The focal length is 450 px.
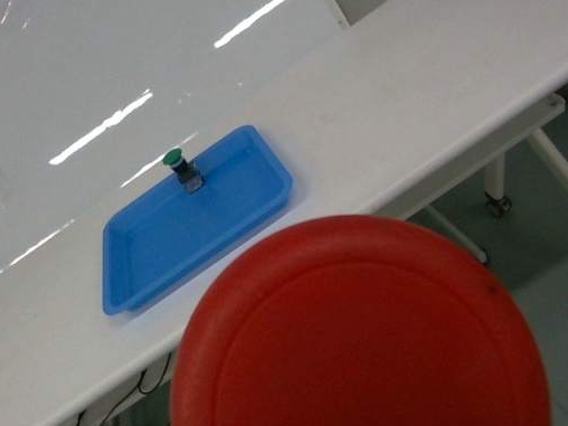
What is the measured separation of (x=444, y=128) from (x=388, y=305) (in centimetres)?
53.1

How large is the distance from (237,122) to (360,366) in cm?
77.3

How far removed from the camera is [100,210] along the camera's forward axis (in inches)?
35.46

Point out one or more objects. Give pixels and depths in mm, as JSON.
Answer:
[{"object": "red cap", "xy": [360, 352], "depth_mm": 75}]

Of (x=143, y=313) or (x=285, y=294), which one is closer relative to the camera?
(x=285, y=294)

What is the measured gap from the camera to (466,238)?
4.173 feet

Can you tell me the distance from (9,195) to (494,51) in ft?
3.04

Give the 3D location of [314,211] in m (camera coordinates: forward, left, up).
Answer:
(0.568, -0.039, 0.001)

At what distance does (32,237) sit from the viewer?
3.088 feet

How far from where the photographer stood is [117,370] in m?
0.56

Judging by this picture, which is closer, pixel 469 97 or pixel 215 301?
pixel 215 301

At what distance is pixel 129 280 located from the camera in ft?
2.18

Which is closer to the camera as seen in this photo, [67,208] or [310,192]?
[310,192]

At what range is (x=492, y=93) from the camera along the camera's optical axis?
56.1cm

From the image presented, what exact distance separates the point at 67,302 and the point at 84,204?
0.30 m

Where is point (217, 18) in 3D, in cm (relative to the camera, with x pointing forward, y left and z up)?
(89.9, 13.2, 38.8)

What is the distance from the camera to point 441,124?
569 mm

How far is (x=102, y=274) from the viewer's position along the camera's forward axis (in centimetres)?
72.0
